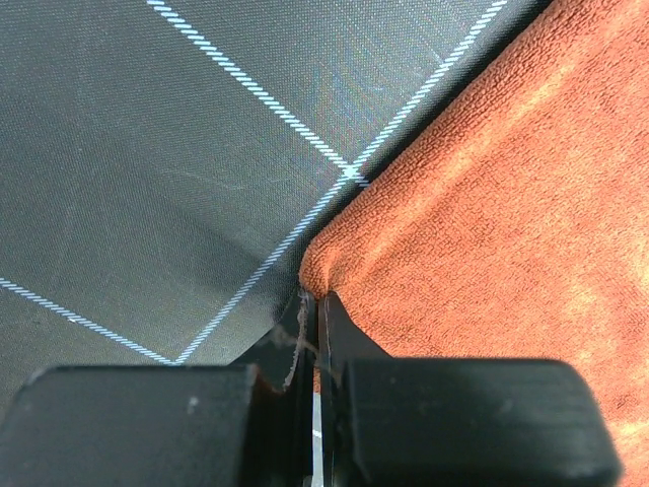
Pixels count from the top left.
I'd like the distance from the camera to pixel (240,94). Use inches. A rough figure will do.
5 inches.
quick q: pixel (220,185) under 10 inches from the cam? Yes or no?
Yes.
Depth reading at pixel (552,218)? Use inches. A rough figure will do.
6 inches.
